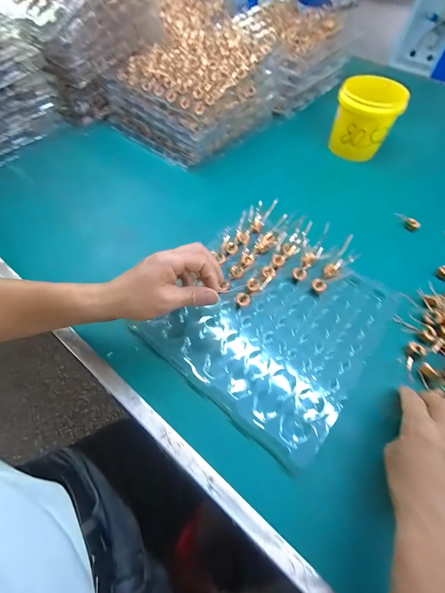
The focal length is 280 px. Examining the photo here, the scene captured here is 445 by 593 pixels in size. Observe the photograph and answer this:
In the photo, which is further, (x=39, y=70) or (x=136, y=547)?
(x=39, y=70)

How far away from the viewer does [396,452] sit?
0.856 feet

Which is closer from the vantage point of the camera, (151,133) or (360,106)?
(360,106)

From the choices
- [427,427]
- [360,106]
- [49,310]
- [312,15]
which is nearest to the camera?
[427,427]

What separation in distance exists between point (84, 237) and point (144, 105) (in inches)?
12.63

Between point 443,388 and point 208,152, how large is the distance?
1.865 feet

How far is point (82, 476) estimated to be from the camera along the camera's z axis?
38.9cm

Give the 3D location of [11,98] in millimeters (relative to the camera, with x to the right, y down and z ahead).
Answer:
(-412, -387, 541)

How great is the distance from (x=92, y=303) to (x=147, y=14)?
75.7 cm

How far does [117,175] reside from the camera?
65.8cm

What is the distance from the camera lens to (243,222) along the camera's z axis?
1.560 feet

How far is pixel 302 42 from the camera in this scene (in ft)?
2.19

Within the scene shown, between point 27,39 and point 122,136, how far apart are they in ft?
0.70

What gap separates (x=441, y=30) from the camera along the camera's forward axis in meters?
1.67

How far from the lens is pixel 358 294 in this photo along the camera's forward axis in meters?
0.42

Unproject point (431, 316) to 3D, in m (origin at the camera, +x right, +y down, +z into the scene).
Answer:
(0.296, 0.029, 0.392)

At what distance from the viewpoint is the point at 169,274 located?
30.1 cm

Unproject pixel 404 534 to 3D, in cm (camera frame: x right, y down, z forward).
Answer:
(14.5, 19.0, 22.0)

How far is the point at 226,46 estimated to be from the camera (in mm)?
568

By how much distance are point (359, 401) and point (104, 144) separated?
727 mm

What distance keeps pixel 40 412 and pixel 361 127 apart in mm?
1236

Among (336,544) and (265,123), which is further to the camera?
(265,123)

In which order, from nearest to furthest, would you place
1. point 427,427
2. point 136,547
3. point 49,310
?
point 427,427 → point 49,310 → point 136,547
